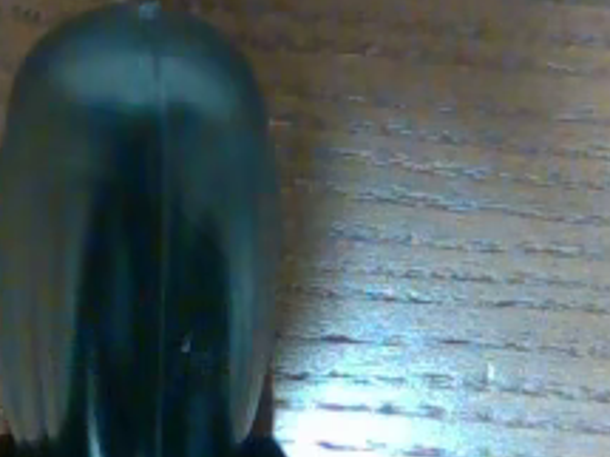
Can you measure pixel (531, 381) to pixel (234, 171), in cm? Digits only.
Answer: 4.1
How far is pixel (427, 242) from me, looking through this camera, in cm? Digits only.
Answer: 9.1
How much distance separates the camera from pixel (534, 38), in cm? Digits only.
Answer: 8.4
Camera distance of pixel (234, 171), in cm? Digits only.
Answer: 7.8
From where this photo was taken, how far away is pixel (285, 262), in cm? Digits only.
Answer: 9.0
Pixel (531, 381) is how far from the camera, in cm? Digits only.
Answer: 9.9
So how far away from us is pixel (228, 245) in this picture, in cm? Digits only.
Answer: 7.9
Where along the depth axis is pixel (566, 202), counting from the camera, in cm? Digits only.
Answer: 9.2
